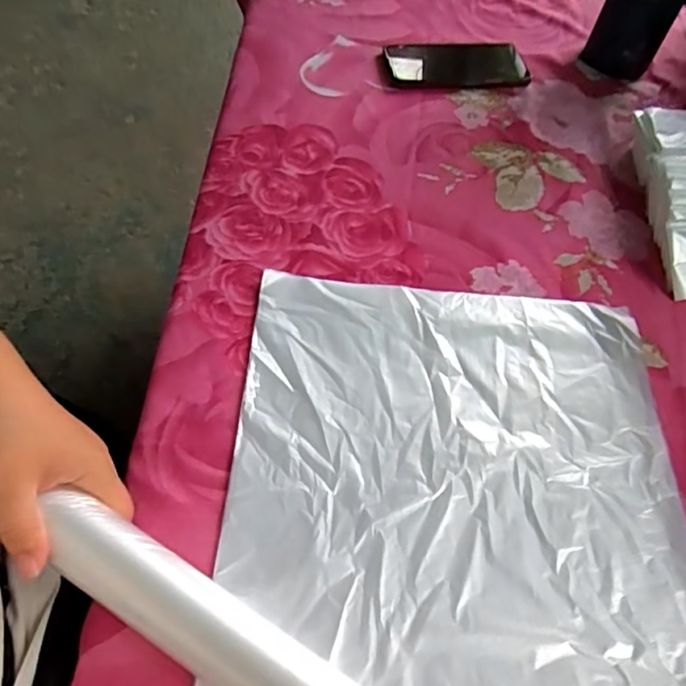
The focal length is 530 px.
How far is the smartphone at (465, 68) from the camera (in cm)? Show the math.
Opposite edges: (386, 66), (526, 66)
Actual span parallel to the image plane ≈ 16.4 cm
Span in the image = 526 − 386 = 140 px
Distance from the camera = focal length × actual span / span in the image = 530 × 16.4 / 140 = 62.1 cm
